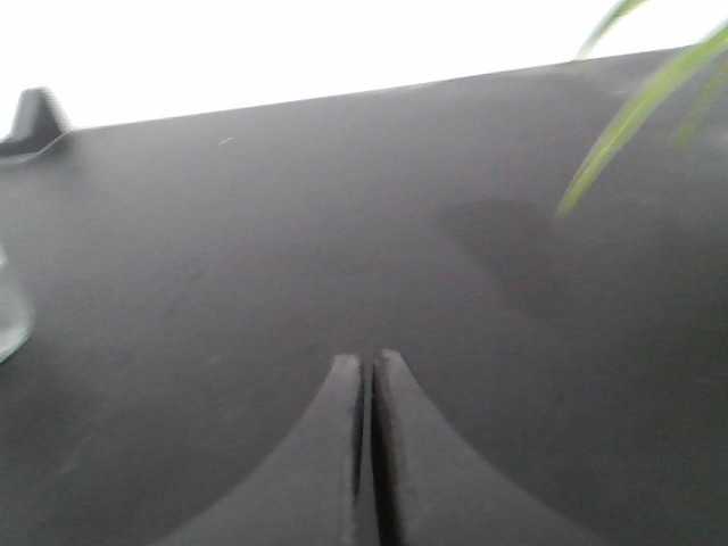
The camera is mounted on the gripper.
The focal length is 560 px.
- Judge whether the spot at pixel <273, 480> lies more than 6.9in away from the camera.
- Nope.
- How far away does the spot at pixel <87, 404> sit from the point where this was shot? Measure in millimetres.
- 352mm.
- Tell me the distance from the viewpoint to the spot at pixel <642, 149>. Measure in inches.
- 21.3in.
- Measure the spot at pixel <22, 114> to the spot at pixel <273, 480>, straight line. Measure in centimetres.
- 86.7cm.
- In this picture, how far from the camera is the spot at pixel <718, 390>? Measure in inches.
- 12.0in.
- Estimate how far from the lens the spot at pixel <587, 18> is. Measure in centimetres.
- 75.4cm.
